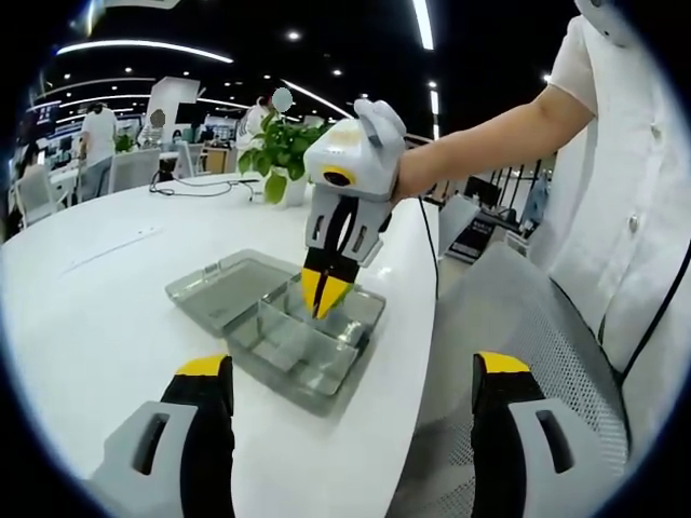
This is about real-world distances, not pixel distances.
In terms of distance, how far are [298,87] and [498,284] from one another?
18.410 feet

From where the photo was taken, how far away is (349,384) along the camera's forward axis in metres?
0.209

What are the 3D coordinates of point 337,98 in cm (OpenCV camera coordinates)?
(-29.8, -368.9, 433.4)

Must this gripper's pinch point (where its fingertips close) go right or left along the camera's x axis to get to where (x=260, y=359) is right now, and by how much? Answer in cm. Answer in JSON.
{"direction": "left", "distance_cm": 7.7}

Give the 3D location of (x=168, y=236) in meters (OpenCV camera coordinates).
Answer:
(-0.388, -0.046, 0.372)

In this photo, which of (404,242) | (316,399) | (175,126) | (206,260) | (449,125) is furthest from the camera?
(449,125)

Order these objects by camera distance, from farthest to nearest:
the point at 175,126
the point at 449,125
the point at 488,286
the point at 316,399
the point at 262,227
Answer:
1. the point at 449,125
2. the point at 175,126
3. the point at 262,227
4. the point at 488,286
5. the point at 316,399

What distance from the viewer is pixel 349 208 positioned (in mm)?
230

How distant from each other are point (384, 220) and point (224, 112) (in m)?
5.887

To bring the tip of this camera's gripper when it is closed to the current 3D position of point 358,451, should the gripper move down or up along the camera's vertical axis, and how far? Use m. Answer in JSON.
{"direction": "down", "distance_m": 0.106}

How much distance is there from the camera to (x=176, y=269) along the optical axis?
0.294 meters

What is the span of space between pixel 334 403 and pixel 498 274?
281mm

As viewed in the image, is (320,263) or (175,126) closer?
(320,263)

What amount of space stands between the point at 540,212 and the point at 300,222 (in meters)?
2.705

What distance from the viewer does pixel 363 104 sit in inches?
6.10

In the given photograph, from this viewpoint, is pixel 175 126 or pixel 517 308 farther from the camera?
pixel 175 126

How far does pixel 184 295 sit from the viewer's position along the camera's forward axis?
222 millimetres

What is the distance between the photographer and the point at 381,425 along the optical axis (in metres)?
0.169

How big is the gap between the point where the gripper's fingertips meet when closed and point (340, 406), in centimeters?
10.7

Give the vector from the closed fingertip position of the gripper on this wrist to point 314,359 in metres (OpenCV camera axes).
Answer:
(-0.040, 0.047, 0.102)

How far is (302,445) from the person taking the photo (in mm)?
138

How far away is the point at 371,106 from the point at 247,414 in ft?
0.915

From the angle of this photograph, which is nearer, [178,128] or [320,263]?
[320,263]

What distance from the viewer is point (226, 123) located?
4.055 metres

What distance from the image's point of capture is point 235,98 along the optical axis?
13.012ft

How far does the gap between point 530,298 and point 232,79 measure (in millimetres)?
6003

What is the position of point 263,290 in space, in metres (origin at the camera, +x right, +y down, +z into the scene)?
(-0.112, 0.042, 0.279)
